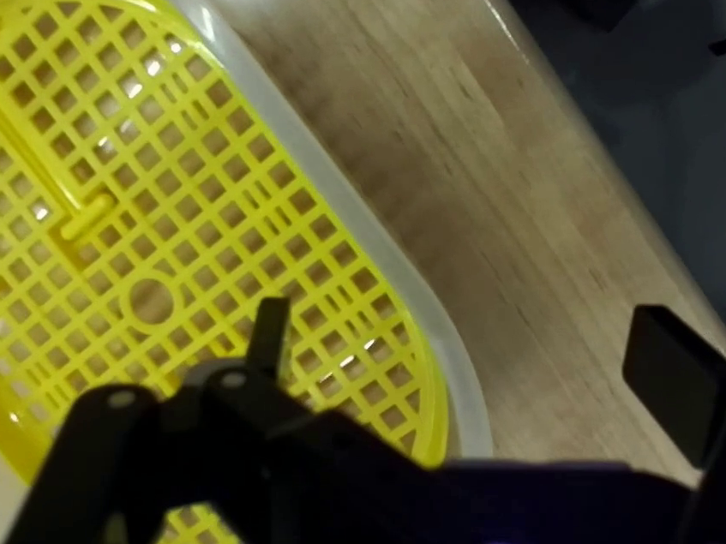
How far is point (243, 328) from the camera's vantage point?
0.708ft

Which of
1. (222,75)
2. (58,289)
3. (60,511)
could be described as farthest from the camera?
(58,289)

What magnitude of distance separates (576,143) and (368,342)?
9.4 centimetres

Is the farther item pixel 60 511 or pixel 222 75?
pixel 222 75

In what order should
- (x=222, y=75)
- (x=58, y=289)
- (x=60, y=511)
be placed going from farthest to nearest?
(x=58, y=289), (x=222, y=75), (x=60, y=511)

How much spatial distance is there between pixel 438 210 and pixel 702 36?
3.564 feet

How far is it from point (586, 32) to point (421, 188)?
103.3cm

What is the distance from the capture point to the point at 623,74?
3.632 feet

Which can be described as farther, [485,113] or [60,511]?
[485,113]

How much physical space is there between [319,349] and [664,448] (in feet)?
0.41

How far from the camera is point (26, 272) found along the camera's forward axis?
0.22 metres

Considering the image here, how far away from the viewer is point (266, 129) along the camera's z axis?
0.654 ft

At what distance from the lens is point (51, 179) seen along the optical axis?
0.703 feet

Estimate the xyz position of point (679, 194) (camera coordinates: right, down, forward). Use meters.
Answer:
(0.572, -0.142, 1.150)

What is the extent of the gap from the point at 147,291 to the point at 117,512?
0.14 m

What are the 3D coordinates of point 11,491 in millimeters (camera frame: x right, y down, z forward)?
(-148, 93, 264)

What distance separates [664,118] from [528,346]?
1.05 meters

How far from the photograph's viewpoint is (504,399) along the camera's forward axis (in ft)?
0.74

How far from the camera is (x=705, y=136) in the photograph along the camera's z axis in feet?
3.65

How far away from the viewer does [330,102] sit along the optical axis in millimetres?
214

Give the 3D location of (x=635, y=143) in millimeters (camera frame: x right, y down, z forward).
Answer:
(489, -231, 1137)

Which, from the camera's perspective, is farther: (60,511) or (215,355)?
(215,355)

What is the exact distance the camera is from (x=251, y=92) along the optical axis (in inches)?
5.89
